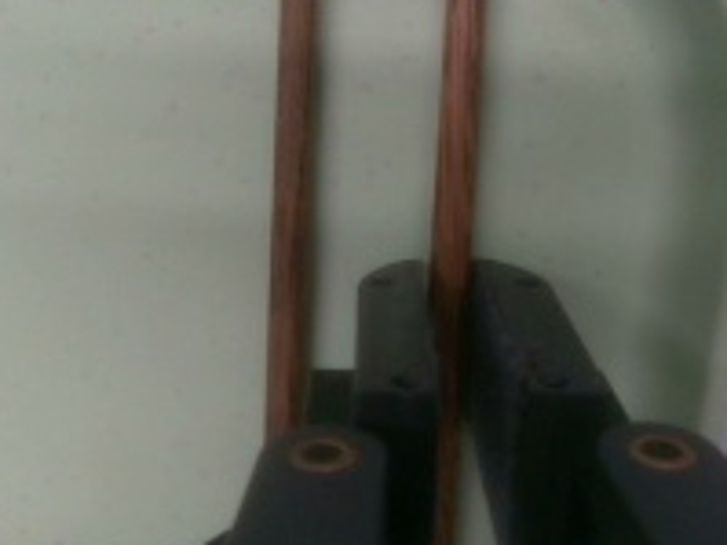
Depth to pixel (38, 60), please. In cm, please. -> 10.7
If I'm looking through this camera, how far away is pixel (695, 510)? In cm, please. -> 6.1
which is nearer, pixel (348, 480) or pixel (166, 49) -> pixel (348, 480)
Give the depth of pixel (436, 111) relative to the camera. In cm, please. -> 9.9
Could you estimate how far pixel (458, 254) is from the camera? In cm, please. -> 9.4
